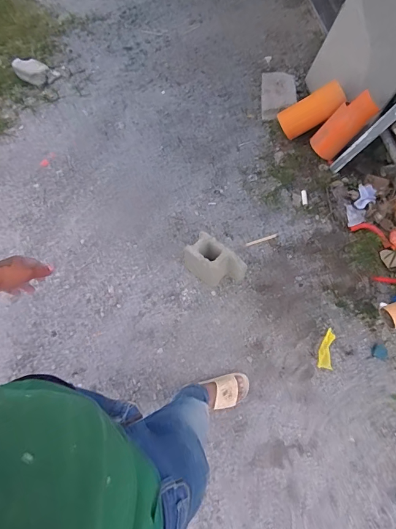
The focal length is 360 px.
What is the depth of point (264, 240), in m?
1.748
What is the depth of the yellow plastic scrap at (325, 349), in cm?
152.1
